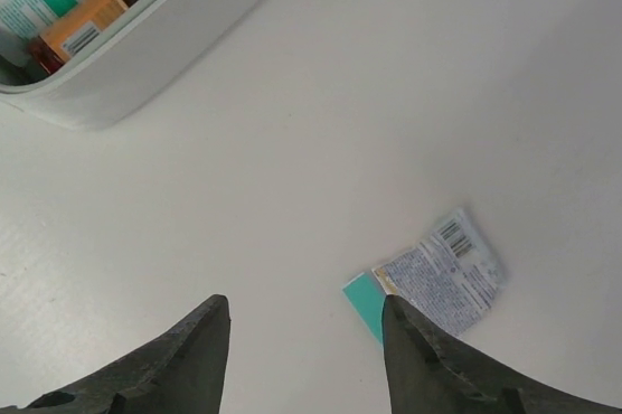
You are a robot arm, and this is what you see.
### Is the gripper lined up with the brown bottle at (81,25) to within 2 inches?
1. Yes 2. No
2

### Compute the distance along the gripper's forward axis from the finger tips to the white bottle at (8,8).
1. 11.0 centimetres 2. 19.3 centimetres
2

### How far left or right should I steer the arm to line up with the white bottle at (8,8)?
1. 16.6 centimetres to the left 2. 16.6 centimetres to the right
1

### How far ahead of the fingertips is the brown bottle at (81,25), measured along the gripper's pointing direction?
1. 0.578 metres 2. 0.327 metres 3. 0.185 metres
3

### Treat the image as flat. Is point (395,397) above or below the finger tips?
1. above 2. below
2

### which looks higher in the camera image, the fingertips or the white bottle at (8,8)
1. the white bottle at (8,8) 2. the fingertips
1

